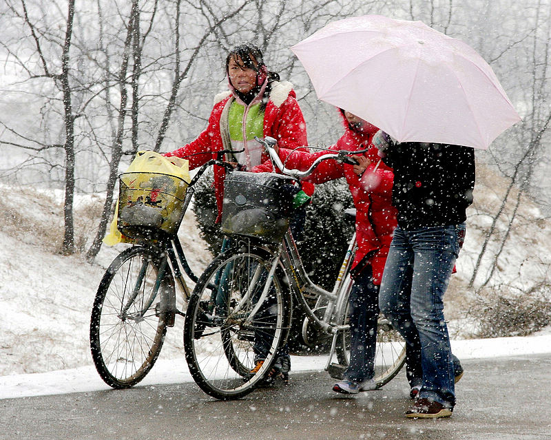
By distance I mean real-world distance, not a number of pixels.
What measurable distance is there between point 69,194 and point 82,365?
5526 mm

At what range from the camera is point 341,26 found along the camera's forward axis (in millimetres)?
7934

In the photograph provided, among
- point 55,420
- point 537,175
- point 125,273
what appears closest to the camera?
point 55,420

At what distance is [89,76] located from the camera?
1687 centimetres

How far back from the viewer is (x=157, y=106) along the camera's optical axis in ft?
57.0

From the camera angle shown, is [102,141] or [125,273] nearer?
[125,273]

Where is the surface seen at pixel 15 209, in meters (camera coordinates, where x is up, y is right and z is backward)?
(0.13, -3.16, -17.14)

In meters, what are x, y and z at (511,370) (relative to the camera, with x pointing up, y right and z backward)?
(-1.14, 1.79, -10.68)

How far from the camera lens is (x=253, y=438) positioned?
6.48 metres

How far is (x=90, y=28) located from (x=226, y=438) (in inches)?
457

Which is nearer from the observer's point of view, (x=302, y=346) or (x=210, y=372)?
(x=210, y=372)

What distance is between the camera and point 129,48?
641 inches

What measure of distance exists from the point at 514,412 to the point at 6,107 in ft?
41.1

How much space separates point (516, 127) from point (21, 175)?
1090 cm

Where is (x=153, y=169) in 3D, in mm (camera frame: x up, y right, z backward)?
(293, -714, -8227)

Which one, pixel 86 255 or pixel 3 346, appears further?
pixel 86 255

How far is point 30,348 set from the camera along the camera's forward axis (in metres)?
10.9

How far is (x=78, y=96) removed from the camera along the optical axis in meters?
17.5

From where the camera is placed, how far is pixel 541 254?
3566cm

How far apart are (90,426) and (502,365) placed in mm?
5085

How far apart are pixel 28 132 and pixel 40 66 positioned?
3515 mm

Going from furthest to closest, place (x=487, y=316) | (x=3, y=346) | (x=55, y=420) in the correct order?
(x=487, y=316)
(x=3, y=346)
(x=55, y=420)

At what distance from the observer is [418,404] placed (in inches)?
291
